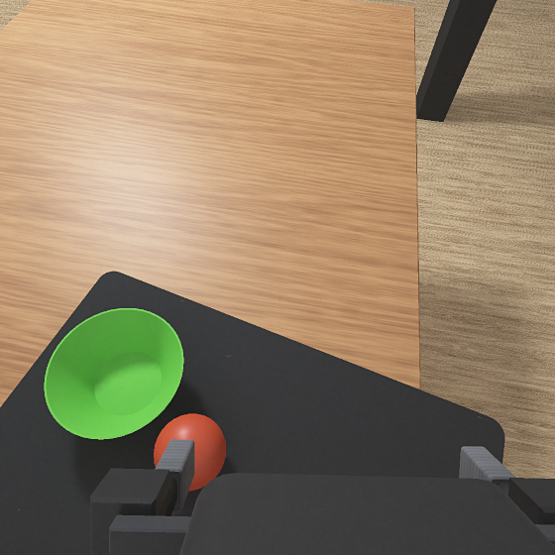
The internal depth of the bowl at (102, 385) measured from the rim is 4 cm.
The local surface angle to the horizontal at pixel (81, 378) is 56 deg.
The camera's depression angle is 58 deg.
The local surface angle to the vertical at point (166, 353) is 33 deg.
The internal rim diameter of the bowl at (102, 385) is 11 cm.
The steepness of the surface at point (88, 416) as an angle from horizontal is 57 deg.
